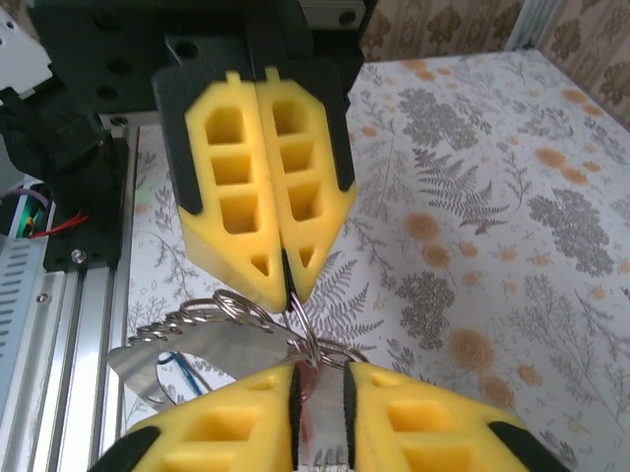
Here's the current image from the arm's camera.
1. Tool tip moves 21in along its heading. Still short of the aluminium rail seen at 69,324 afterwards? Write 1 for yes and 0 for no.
0
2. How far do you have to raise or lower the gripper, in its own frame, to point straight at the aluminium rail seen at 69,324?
Shift 6.1in down.
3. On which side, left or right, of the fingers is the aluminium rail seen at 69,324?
It's left for the aluminium rail seen at 69,324.
